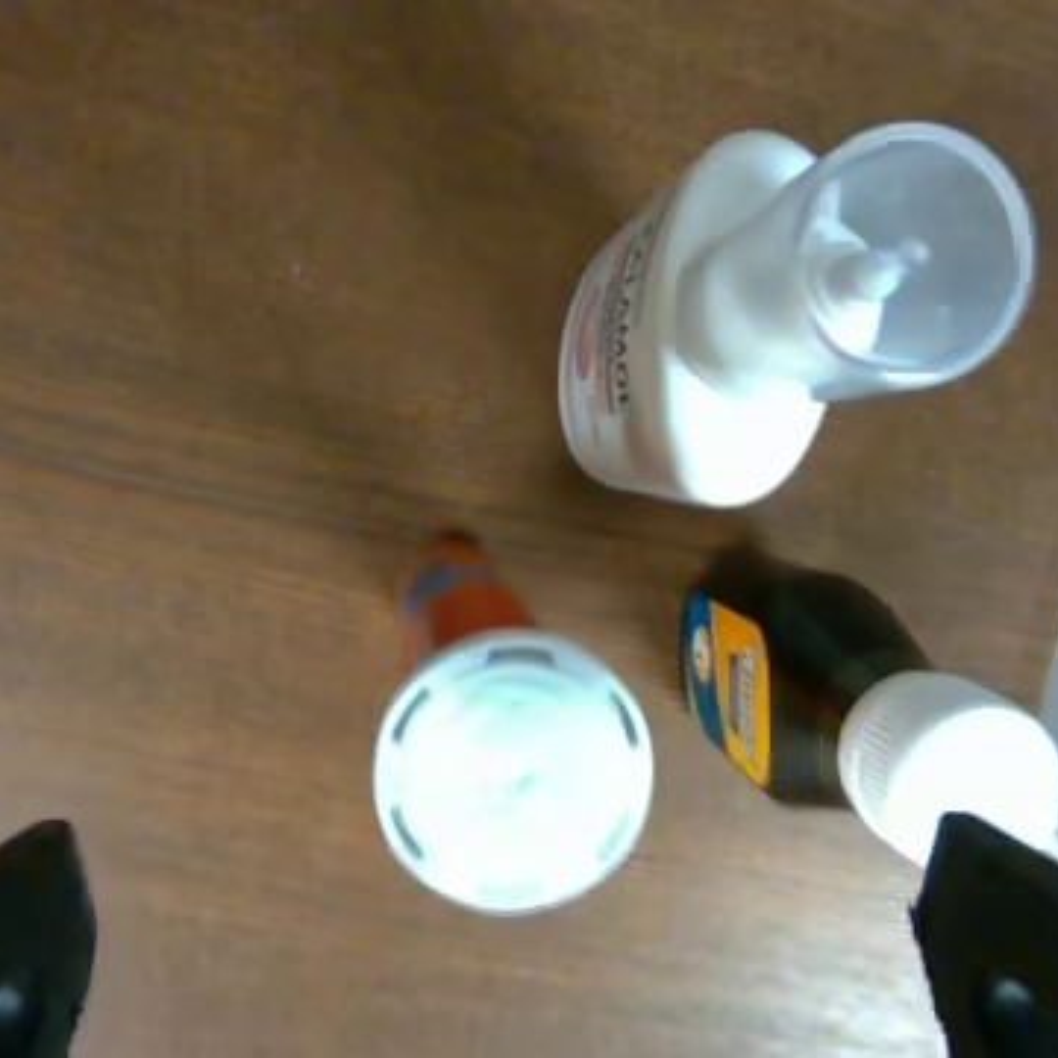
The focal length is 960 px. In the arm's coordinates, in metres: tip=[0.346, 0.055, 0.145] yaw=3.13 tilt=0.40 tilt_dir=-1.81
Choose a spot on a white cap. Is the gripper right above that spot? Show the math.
White cap: at (515, 759)
Spot straight below the gripper: (489, 796)
Error right in the image ≈ 0.003 m
Error up in the image ≈ 0.004 m
Image right, in the arm's axes = (cos(yaw), sin(yaw)) = (cos(3.13), sin(3.13)) = (-1.000, 0.012)
Image up, in the arm's axes = (-sin(yaw), cos(yaw)) = (-0.012, -1.000)
Move = error right · image right + error up · image up = 0.003 · (-1.000, 0.012) + 0.004 · (-0.012, -1.000) = (-0.003, -0.004) m
New position = tip + move = (0.346, 0.055) + (-0.003, -0.004) = (0.343, 0.051) m
Distance to move = √((-0.003)² + (-0.004)²) = 0.005 m
Lined up (within 0.02 m)? 0.005 < 0.02, so yes
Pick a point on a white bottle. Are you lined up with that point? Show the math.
White bottle: at (815, 280)
Spot straight below the gripper: (489, 796)
Error right in the image ≈ 0.035 m
Error up in the image ≈ 0.061 m
Image right, in the arm's axes = (cos(yaw), sin(yaw)) = (cos(3.13), sin(3.13)) = (-1.000, 0.012)
Image up, in the arm's axes = (-sin(yaw), cos(yaw)) = (-0.012, -1.000)
Move = error right · image right + error up · image up = 0.035 · (-1.000, 0.012) + 0.061 · (-0.012, -1.000) = (-0.036, -0.061) m
New position = tip + move = (0.346, 0.055) + (-0.036, -0.061) = (0.310, -0.006) m
Distance to move = √((-0.036)² + (-0.061)²) = 0.071 m
Lined up (within 0.02 m)? 0.071 ≥ 0.02, so no
